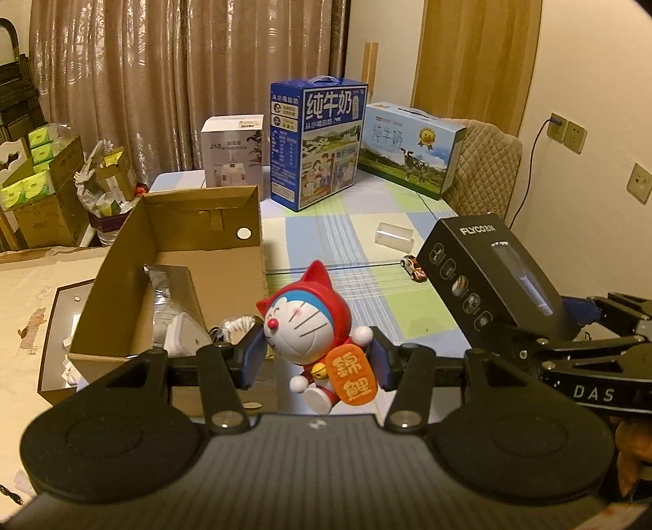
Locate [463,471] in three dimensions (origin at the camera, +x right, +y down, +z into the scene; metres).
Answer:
(0.027, 0.039, 0.041)

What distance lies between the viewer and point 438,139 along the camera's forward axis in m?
0.688

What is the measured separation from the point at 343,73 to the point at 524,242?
1222 mm

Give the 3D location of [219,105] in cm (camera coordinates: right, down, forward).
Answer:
(-53.4, -82.7, 145.0)

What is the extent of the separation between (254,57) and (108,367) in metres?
1.622

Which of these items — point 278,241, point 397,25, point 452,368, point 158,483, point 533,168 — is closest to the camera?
point 158,483

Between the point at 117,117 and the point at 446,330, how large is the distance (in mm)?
1849

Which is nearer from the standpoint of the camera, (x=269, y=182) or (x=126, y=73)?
(x=269, y=182)

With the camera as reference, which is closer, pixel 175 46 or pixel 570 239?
pixel 570 239

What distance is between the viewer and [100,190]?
38.95 inches

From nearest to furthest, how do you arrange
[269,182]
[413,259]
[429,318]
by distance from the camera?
[429,318] → [413,259] → [269,182]

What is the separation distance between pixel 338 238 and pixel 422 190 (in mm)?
336

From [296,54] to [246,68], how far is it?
0.276 meters

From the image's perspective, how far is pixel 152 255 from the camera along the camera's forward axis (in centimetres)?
50.3

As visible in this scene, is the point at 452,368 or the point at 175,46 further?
the point at 175,46

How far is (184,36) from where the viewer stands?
1.123 meters

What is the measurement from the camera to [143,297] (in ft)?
1.435

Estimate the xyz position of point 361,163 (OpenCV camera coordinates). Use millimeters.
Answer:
(131, -281, 875)

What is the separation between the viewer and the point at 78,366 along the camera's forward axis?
216 millimetres

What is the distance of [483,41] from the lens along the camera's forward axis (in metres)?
0.685

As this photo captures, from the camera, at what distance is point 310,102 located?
53.7 centimetres

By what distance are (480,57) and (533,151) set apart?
1.324ft

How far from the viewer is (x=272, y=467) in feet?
0.150
